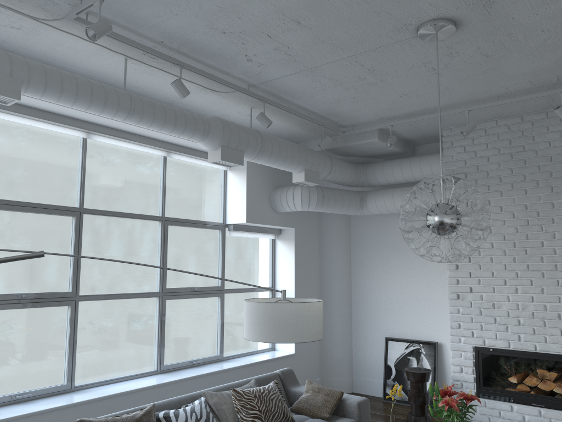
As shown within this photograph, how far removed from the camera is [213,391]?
12.8 feet

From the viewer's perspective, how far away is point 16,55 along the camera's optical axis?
300cm

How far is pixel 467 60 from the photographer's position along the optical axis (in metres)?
3.72

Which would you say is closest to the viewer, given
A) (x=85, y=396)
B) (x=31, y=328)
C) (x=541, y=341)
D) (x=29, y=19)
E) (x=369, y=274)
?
(x=29, y=19)

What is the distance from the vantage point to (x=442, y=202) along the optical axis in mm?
2845

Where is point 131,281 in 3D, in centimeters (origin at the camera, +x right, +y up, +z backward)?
(-691, -326, -2249)

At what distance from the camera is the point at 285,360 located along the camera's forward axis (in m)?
5.94

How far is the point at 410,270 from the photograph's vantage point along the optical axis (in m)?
6.20

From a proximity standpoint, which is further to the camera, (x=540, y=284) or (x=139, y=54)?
(x=540, y=284)

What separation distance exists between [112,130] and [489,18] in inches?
128

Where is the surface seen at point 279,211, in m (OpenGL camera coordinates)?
(-0.02, 0.00, -5.95)

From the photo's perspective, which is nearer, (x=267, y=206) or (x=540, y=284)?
(x=540, y=284)

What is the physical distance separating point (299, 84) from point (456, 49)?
4.32 ft

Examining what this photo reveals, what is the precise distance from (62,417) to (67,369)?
1.55 feet

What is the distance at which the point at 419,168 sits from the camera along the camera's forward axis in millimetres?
5747

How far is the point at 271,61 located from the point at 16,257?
233 cm

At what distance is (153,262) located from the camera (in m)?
23.6

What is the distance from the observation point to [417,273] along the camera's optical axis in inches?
242

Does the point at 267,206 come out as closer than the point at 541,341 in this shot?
No

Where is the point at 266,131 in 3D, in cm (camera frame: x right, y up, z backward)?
(-17, 92, -567)

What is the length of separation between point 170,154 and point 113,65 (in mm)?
1435

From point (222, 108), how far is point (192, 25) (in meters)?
1.67

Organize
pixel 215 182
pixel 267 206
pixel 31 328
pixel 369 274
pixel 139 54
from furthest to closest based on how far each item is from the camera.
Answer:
1. pixel 215 182
2. pixel 31 328
3. pixel 369 274
4. pixel 267 206
5. pixel 139 54
